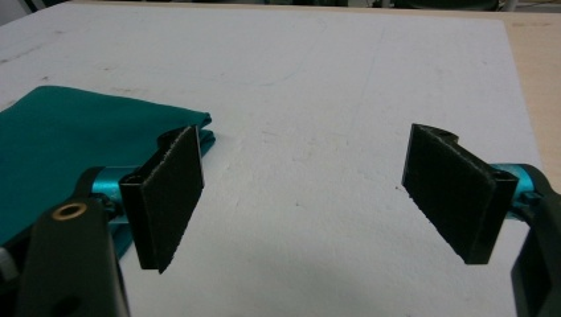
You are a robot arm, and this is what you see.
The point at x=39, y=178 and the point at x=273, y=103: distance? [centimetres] 18.8 centimetres
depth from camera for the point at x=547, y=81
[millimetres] 272 millimetres
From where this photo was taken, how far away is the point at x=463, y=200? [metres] 0.078 metres
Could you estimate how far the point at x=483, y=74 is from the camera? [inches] 10.1 inches
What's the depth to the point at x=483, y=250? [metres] 0.076 metres
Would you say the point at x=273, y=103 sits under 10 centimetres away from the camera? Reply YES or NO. NO
